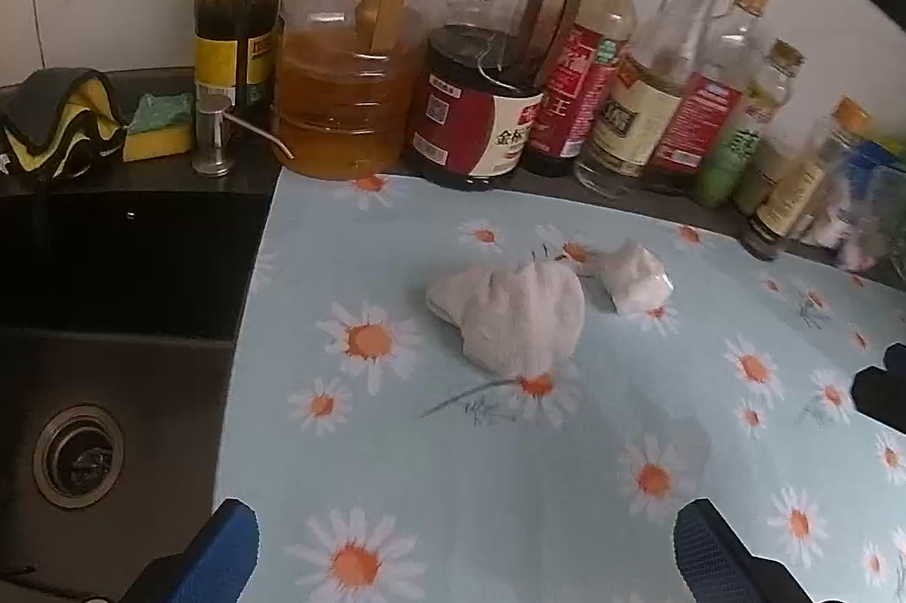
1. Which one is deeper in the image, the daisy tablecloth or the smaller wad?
The smaller wad is further away.
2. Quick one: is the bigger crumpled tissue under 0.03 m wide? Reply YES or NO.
NO
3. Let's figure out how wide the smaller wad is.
0.061 m wide.
